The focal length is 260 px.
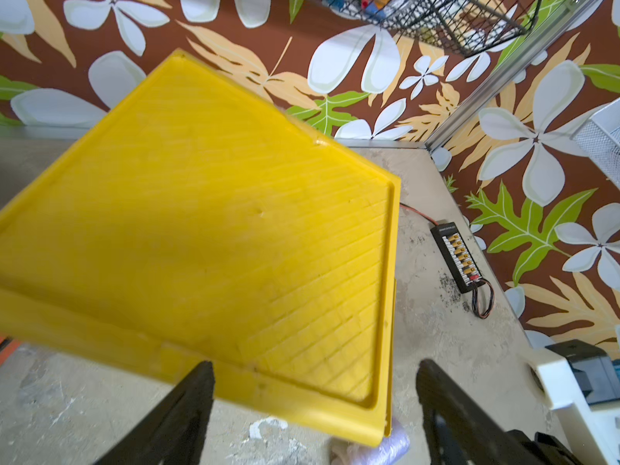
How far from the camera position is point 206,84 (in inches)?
7.47

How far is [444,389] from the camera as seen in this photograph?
0.254ft

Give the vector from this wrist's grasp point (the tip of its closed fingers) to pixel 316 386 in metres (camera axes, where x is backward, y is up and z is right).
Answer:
(-0.041, -0.026, 0.000)

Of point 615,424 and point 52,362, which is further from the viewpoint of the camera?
point 52,362

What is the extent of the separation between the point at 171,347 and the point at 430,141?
0.800 m

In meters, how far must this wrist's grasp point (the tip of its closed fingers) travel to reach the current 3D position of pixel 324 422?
0.053

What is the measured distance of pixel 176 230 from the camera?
14.2 centimetres

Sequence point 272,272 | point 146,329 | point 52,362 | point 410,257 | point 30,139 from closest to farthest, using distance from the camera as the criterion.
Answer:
point 146,329, point 272,272, point 52,362, point 30,139, point 410,257

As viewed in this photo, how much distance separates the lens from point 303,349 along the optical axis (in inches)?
5.60

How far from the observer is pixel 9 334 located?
103 mm

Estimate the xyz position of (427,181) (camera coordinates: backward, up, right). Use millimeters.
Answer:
(-639, 119, 294)

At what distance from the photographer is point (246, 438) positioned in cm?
29.9

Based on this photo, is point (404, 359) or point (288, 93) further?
point (288, 93)

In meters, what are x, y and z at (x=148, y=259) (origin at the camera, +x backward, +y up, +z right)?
(-0.131, -0.012, -0.079)

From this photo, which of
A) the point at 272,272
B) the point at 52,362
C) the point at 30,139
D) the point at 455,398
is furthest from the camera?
the point at 30,139

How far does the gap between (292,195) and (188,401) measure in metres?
0.127

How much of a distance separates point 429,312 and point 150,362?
46.8 centimetres

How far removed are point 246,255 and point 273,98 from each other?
0.378 m

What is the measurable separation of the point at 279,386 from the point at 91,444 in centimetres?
25.4

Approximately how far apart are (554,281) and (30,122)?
3.153 ft

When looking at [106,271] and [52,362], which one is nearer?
[106,271]

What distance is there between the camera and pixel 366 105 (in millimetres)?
539

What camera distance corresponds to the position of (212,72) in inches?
7.59

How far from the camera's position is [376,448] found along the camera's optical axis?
31.5cm

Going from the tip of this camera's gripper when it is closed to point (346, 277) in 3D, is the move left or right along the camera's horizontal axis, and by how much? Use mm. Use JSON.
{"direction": "right", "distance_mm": 21}

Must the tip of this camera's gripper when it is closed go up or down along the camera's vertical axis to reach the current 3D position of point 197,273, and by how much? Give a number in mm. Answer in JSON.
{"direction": "up", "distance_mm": 29}

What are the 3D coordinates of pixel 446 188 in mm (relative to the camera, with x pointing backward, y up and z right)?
(-658, 106, 354)
